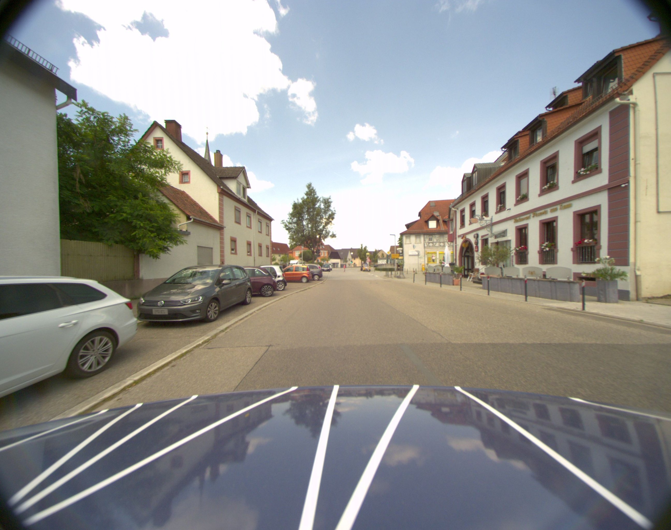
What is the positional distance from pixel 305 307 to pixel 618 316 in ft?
31.7

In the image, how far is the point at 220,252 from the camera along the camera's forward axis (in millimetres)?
17232

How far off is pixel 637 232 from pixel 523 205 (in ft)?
21.4

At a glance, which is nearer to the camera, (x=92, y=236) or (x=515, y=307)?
(x=515, y=307)

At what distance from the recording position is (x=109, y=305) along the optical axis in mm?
3784

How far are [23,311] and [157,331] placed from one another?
3.60 meters

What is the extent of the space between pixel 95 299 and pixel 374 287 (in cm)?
1365

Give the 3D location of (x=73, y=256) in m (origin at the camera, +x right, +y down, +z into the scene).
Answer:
(-8.95, -0.38, 8.01)

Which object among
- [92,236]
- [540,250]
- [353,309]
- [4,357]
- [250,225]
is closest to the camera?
[4,357]

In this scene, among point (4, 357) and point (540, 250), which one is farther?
point (540, 250)

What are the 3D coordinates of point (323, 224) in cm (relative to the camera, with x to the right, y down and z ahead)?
(-146, -476, 2611)

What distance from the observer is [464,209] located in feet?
78.4

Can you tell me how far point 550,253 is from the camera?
12915mm

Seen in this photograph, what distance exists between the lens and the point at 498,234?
1760cm

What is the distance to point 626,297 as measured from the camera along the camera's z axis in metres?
8.88

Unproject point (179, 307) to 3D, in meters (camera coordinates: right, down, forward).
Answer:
(-3.79, 0.95, 5.68)

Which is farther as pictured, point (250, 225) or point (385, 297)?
point (250, 225)

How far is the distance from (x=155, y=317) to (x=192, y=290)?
3.55ft

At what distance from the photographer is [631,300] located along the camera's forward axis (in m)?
8.76

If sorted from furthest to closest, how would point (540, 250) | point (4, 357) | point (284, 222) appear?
1. point (284, 222)
2. point (540, 250)
3. point (4, 357)

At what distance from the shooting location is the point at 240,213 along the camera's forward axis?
20779 millimetres

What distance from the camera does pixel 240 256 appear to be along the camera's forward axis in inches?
812

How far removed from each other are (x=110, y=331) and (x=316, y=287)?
1412 centimetres
